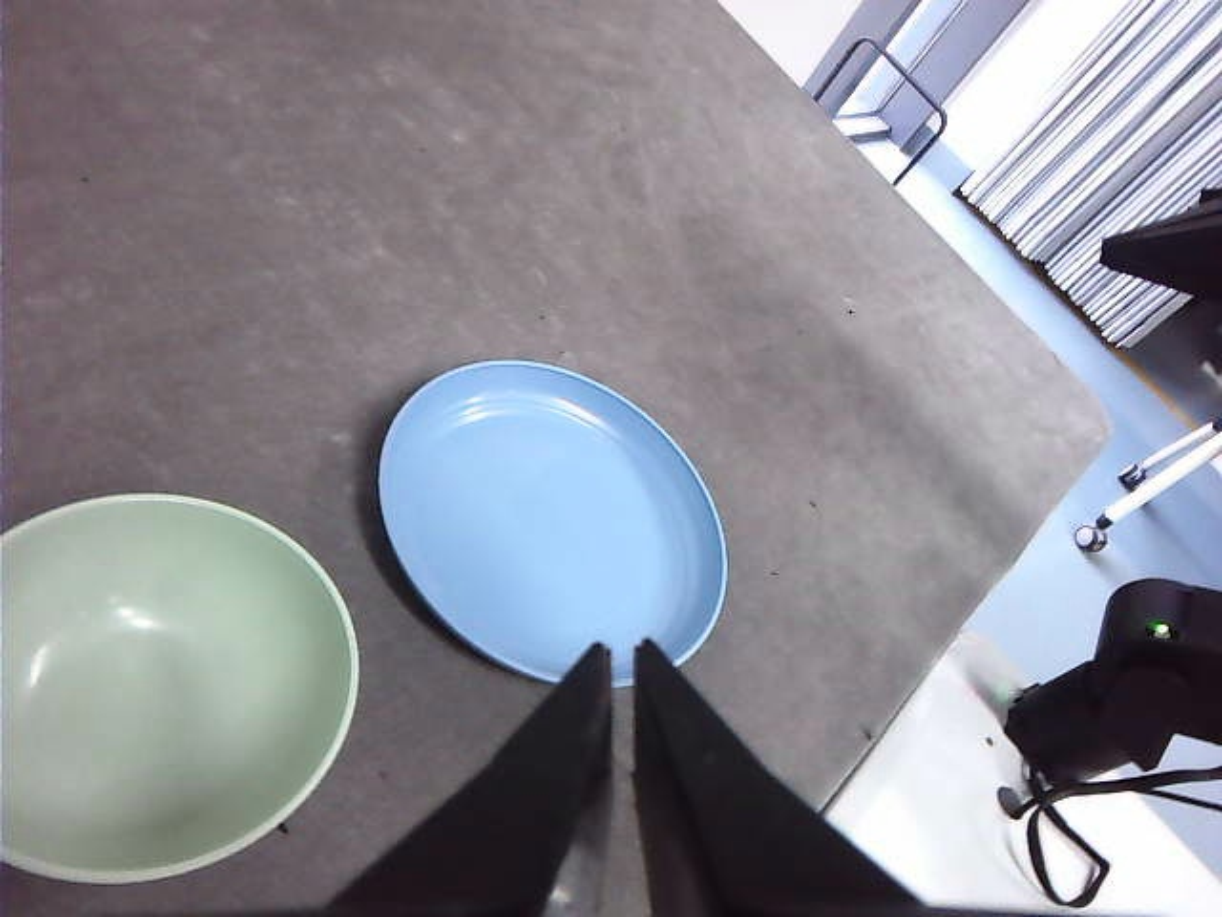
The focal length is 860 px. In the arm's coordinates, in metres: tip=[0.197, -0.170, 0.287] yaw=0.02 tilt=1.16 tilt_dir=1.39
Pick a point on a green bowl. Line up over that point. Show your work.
Green bowl: at (180, 640)
Where the gripper would land: below the picture
Gap right in the picture ≈ -0.083 m
Gap up in the picture ≈ 0.130 m
Picture right, in the arm's axes = (cos(yaw), sin(yaw)) = (cos(0.02), sin(0.02)) = (1.000, 0.020)
Picture up, in the arm's axes = (-sin(yaw), cos(yaw)) = (-0.020, 1.000)
Move = gap right * picture right + gap up * picture up = -0.083 * (1.000, 0.020) + 0.130 * (-0.020, 1.000) = (-0.086, 0.128) m
Goal = tip + move = (0.197, -0.170) + (-0.086, 0.128) = (0.111, -0.042) m
Length of the move = sqrt((-0.086)^2 + 0.128^2) = 0.154 m
Lined up before moving (within 0.02 m)? 0.154 >= 0.02, so no
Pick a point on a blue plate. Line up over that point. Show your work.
Blue plate: at (554, 524)
Where the gripper would land: below the picture
Gap right in the picture ≈ 0.073 m
Gap up in the picture ≈ 0.243 m
Picture right, in the arm's axes = (cos(yaw), sin(yaw)) = (cos(0.02), sin(0.02)) = (1.000, 0.020)
Picture up, in the arm's axes = (-sin(yaw), cos(yaw)) = (-0.020, 1.000)
Move = gap right * picture right + gap up * picture up = 0.073 * (1.000, 0.020) + 0.243 * (-0.020, 1.000) = (0.068, 0.244) m
Goal = tip + move = (0.197, -0.170) + (0.068, 0.244) = (0.265, 0.074) m
Length of the move = sqrt(0.068^2 + 0.244^2) = 0.253 m
Lined up before moving (within 0.02 m)? 0.253 >= 0.02, so no
